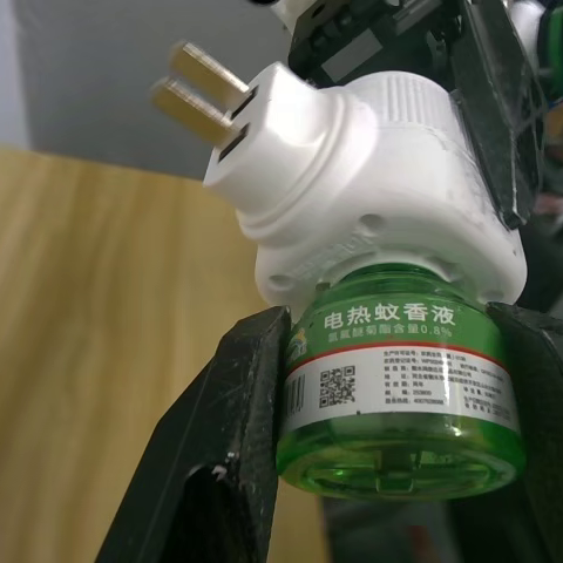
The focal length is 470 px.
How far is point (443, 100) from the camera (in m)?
0.104
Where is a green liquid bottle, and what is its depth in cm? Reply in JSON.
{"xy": [399, 393], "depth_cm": 6.5}
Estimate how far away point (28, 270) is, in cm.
41.1
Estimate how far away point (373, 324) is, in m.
0.072
